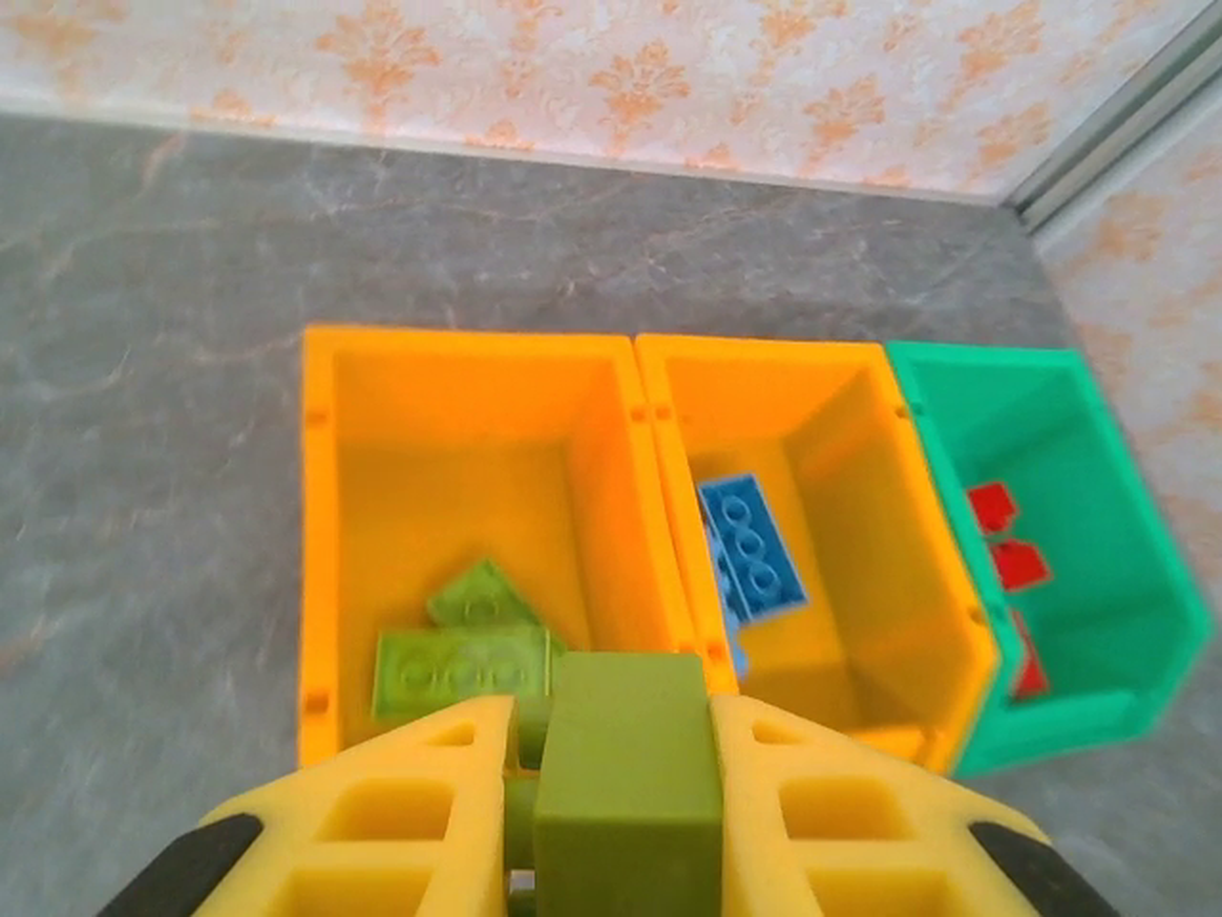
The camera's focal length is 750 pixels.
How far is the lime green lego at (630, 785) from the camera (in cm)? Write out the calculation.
Actual size ~ 1.7 cm
Edges: (539, 785), (718, 785)
Size in the image = 718 - 539 = 179 px
Distance = focal length * actual size / size in the image = 750 * 1.7 / 179 = 7.1 cm
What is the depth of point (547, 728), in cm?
8.0
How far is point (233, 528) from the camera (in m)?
0.293
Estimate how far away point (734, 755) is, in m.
0.074
